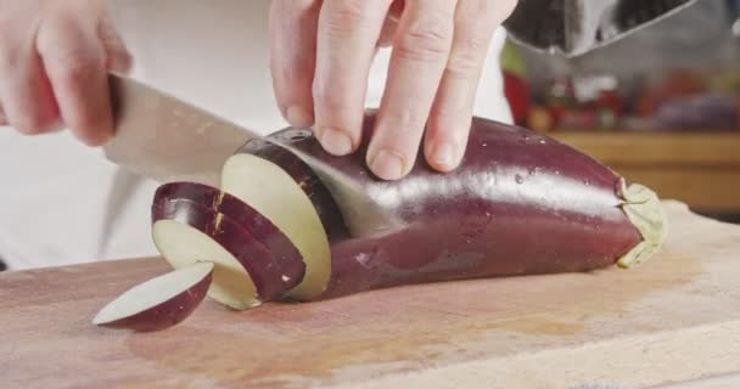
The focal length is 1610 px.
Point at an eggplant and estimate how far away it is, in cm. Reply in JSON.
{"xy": [419, 210], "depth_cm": 68.0}
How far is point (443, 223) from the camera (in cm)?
68.6
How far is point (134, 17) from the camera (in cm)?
87.7
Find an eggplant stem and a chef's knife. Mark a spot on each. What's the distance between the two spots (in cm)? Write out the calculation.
Eggplant stem: pixel (643, 221), depth ≈ 72.8 cm
Chef's knife: pixel (208, 147), depth ≈ 71.5 cm
Offset across the image ≈ 19.8 cm
Depth offset = 72.8 - 71.5 = 1.3 cm
Distance = √(offset across the image² + depth offset²) = √(19.8² + 1.3²) = 19.8 cm
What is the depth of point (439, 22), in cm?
65.1
